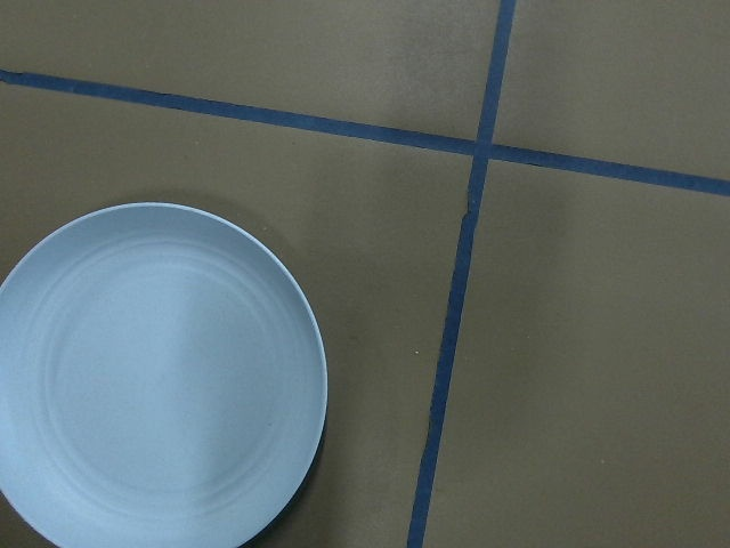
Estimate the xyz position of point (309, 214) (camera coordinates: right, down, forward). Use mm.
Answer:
(-39, -39, 358)

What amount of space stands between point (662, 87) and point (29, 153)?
0.436 m

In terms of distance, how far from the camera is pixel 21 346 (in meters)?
0.346

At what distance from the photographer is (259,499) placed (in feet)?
1.106

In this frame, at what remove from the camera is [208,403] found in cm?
35.1

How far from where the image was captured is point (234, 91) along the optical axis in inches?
14.32

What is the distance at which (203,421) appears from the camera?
0.350m

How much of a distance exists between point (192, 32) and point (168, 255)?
15.7 cm

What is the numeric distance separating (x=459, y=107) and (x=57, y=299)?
11.68 inches

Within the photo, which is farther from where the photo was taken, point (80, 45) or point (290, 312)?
point (80, 45)

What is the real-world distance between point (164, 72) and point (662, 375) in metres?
0.391

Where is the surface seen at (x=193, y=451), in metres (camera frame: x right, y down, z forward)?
(-0.115, 0.119, 0.349)

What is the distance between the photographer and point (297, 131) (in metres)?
0.360

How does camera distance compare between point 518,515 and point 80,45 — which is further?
point 80,45

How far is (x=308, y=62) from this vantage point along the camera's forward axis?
1.188 feet

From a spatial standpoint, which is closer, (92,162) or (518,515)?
(518,515)

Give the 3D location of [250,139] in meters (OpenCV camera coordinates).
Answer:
(-0.080, -0.091, 0.362)

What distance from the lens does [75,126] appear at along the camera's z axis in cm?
36.9

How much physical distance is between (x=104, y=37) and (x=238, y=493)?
1.073 feet

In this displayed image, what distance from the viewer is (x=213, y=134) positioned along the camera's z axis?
36.3 cm

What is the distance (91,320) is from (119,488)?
0.368ft
